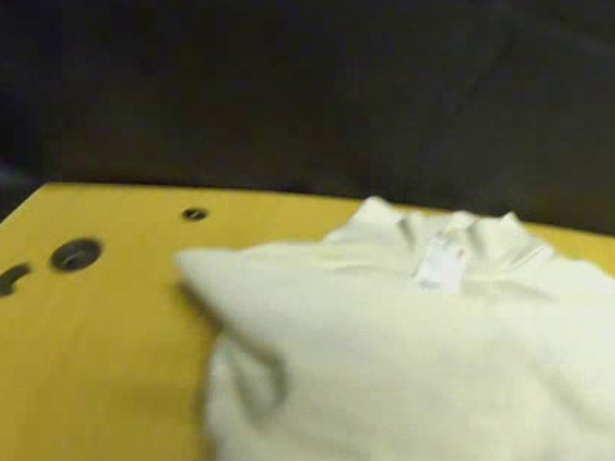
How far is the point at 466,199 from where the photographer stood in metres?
0.469

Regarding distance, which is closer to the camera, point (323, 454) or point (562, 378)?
point (323, 454)

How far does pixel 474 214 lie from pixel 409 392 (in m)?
0.278

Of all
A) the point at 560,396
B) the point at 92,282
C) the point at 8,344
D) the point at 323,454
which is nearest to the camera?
the point at 323,454

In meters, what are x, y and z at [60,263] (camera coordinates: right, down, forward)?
(-0.243, 0.023, 0.419)

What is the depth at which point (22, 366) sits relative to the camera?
0.307 m

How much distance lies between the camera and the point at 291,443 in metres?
0.233

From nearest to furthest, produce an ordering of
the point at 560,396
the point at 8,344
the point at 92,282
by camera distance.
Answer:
the point at 560,396, the point at 8,344, the point at 92,282

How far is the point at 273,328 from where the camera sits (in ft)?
0.988

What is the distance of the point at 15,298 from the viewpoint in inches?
14.74

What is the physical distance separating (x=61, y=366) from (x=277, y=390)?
0.573 feet

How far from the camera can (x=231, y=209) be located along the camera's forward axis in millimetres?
493

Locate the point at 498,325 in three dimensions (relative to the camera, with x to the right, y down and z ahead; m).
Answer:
(0.144, 0.080, 0.331)

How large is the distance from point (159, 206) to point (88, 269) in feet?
0.392

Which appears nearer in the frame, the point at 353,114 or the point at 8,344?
the point at 8,344

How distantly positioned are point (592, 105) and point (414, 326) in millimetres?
269

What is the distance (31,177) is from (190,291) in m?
0.317

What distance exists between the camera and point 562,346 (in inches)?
12.09

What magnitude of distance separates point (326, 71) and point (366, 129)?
0.074 m

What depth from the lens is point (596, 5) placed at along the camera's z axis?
280 millimetres

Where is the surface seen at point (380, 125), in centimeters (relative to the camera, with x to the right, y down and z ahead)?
(6.0, -10.8, 41.2)

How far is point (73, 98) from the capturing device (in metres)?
0.415

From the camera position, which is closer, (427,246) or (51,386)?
(51,386)
